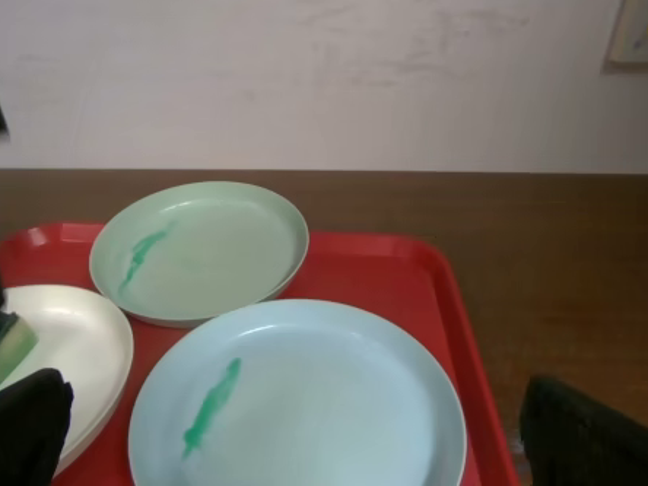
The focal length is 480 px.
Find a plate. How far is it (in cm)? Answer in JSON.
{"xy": [298, 397], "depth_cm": 29.6}
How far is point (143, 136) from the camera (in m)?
0.61
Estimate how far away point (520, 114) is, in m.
0.57
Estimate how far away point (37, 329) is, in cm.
35.2
